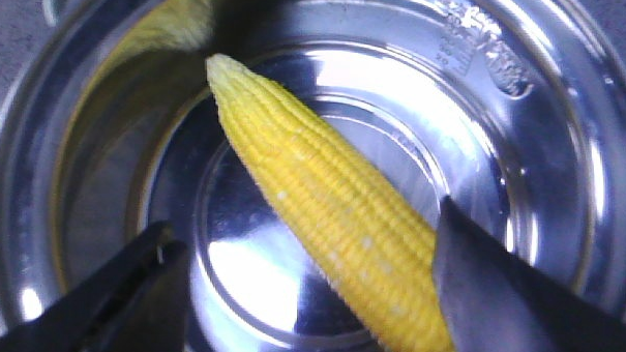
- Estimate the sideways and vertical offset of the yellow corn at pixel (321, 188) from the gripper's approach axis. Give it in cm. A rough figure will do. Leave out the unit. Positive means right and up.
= +1, -4
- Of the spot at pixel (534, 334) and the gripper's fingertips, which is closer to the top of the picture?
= The gripper's fingertips.
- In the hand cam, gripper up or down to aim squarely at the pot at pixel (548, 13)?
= up
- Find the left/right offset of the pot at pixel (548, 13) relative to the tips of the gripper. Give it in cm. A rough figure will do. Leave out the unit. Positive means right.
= +9
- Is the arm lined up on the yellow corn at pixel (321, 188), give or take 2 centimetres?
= No.
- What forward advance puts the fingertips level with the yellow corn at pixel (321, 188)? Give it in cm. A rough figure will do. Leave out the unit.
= 10
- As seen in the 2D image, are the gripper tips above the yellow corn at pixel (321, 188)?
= No.
